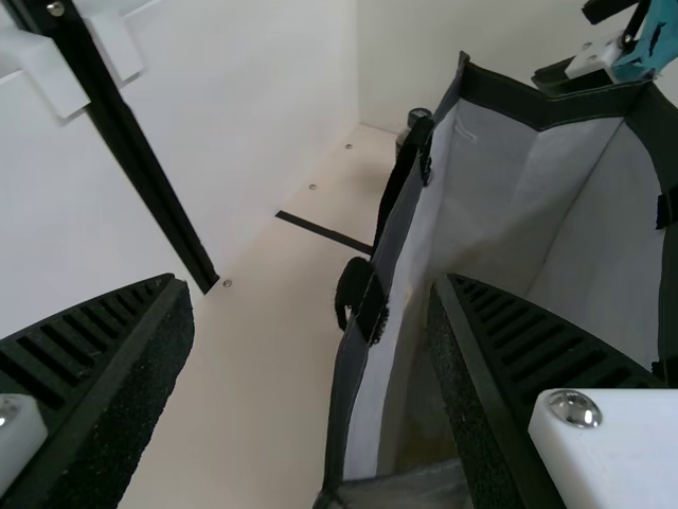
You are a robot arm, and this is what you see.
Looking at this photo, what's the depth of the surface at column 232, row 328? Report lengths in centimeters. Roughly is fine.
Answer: 64
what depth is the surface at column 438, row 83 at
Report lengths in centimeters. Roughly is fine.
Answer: 77
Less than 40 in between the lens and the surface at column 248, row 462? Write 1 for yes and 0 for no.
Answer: 1
